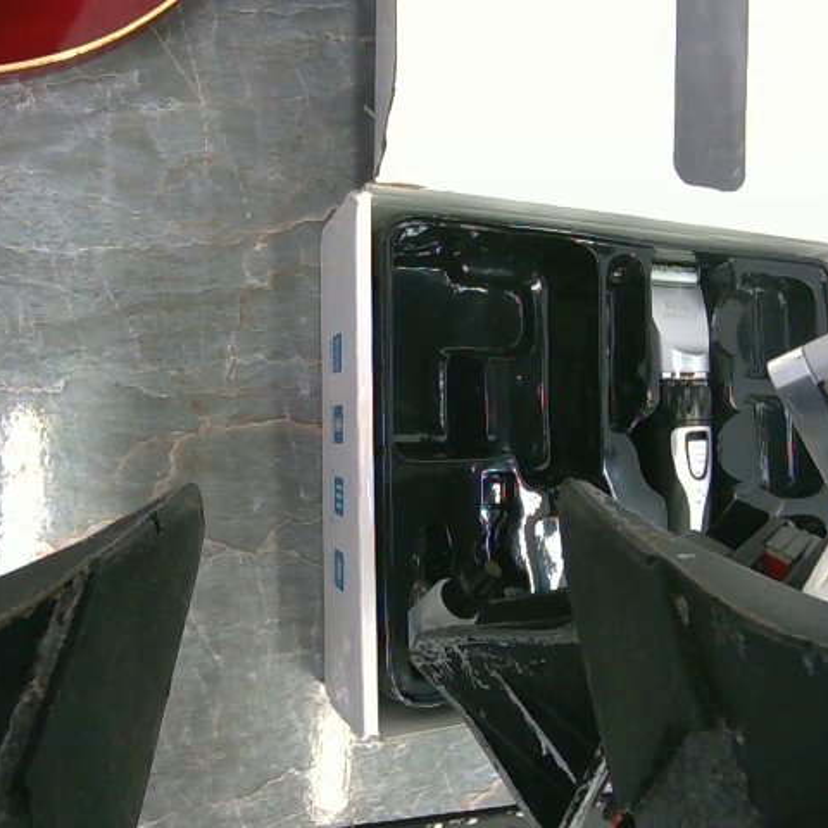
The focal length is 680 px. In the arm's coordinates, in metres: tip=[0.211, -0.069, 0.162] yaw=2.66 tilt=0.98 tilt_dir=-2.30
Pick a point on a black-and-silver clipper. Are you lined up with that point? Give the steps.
Black-and-silver clipper: at (675, 371)
Going straight down, the gripper lands at: (261, 479)
Offset right in the image ≈ 0.186 m
Offset up in the image ≈ 0.049 m
Image right, in the arm's axes = (cos(yaw), sin(yaw)) = (cos(2.66), sin(2.66)) = (-0.886, 0.463)
Image up, in the arm's axes = (-sin(yaw), cos(yaw)) = (-0.463, -0.886)
Move = offset right · image right + offset up · image up = 0.186 · (-0.886, 0.463) + 0.049 · (-0.463, -0.886) = (-0.187, 0.043) m
Target = tip + move = (0.211, -0.069) + (-0.187, 0.043) = (0.024, -0.026) m
Length of the move = √((-0.187)² + 0.043²) = 0.192 m
Lined up (within 0.02 m)? 0.192 ≥ 0.02, so no
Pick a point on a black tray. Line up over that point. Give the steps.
Black tray: at (489, 371)
Going straight down, the gripper lands at: (261, 479)
Offset right in the image ≈ 0.105 m
Offset up in the image ≈ 0.049 m
Image right, in the arm's axes = (cos(yaw), sin(yaw)) = (cos(2.66), sin(2.66)) = (-0.886, 0.463)
Image up, in the arm's axes = (-sin(yaw), cos(yaw)) = (-0.463, -0.886)
Move = offset right · image right + offset up · image up = 0.105 · (-0.886, 0.463) + 0.049 · (-0.463, -0.886) = (-0.116, 0.005) m
Target = tip + move = (0.211, -0.069) + (-0.116, 0.005) = (0.095, -0.064) m
Length of the move = √((-0.116)² + 0.005²) = 0.116 m
Lined up already (within 0.02 m)? 0.116 ≥ 0.02, so no
